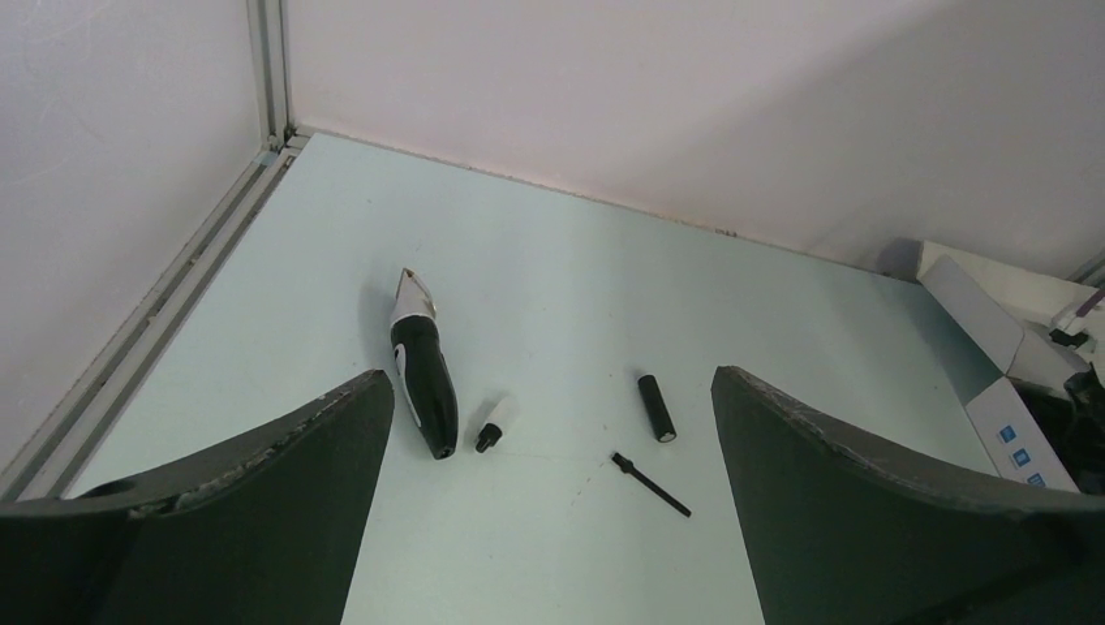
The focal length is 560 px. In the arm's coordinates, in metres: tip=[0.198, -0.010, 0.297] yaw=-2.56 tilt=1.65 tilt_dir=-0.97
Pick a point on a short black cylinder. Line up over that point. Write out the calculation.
Short black cylinder: pixel (646, 383)
Going straight down, the gripper lands: below the picture
Offset right in the picture ≈ 0.165 m
Offset up in the picture ≈ 0.241 m
Picture right, in the arm's axes = (cos(yaw), sin(yaw)) = (cos(-2.56), sin(-2.56)) = (-0.836, -0.549)
Picture up, in the arm's axes = (-sin(yaw), cos(yaw)) = (0.549, -0.836)
Move = offset right * picture right + offset up * picture up = 0.165 * (-0.836, -0.549) + 0.241 * (0.549, -0.836) = (-0.006, -0.292) m
New position = tip + move = (0.198, -0.010) + (-0.006, -0.292) = (0.192, -0.302) m
Length of the move = sqrt((-0.006)^2 + (-0.292)^2) = 0.292 m
Already lined up (within 0.02 m)? 0.292 >= 0.02, so no
